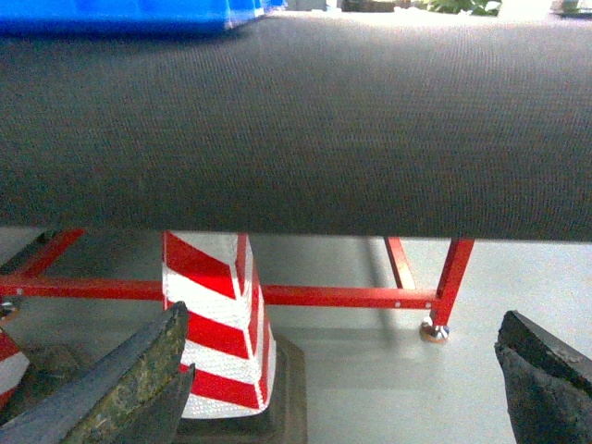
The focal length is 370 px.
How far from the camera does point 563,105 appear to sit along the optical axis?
151mm

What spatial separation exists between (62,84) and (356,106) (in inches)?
4.95

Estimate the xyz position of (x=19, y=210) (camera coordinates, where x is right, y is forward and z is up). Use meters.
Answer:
(-0.120, 0.156, 0.008)

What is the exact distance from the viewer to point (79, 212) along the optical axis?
157mm

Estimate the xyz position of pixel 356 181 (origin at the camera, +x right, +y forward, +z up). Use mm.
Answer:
(21, 146, 19)

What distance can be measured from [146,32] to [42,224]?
0.337 feet

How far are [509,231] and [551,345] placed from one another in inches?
3.29

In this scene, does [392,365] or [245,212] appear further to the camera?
[392,365]

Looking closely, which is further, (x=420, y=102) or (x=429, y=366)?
(x=429, y=366)

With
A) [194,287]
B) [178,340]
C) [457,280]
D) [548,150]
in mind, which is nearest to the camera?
[178,340]

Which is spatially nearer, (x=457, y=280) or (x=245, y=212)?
(x=245, y=212)

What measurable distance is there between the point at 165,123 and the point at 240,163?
34mm

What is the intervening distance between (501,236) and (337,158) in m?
0.081

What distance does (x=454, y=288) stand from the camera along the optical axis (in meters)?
0.994

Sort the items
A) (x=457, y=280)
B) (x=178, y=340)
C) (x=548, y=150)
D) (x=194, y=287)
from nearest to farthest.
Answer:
(x=178, y=340) < (x=548, y=150) < (x=194, y=287) < (x=457, y=280)

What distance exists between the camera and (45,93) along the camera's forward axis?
15.6cm

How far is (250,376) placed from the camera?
693mm

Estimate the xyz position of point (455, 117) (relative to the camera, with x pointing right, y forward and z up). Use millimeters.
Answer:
(61, 147, 45)

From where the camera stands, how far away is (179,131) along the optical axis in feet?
0.476

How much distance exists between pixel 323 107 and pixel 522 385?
0.113 metres

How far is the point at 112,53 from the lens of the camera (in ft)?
0.553

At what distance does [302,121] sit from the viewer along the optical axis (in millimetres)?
145

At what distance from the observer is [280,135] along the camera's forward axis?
0.144 meters
